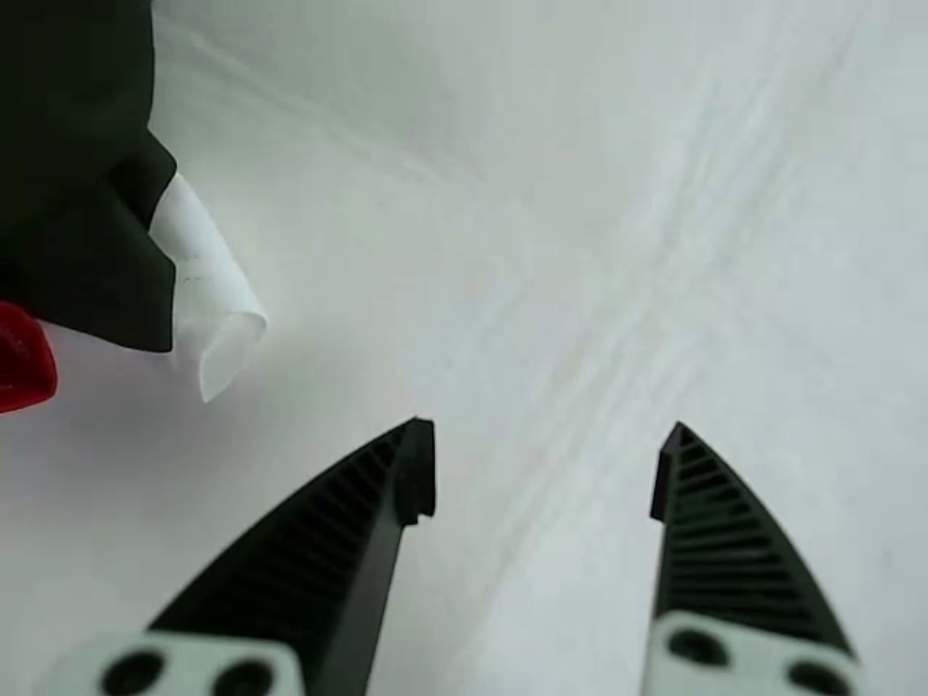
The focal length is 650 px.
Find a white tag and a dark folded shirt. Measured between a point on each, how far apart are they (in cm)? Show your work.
White tag: at (205, 297), depth ≈ 18.5 cm
Dark folded shirt: at (73, 161), depth ≈ 15.8 cm
Gap in the image plane ≈ 3.7 cm
Depth gap = 18.5 - 15.8 = 2.7 cm
Distance = √(gap in the image plane² + depth gap²) = √(3.7² + 2.7²) = 4.6 cm
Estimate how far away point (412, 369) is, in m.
0.212
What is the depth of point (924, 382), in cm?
20.9
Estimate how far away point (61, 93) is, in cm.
14.9
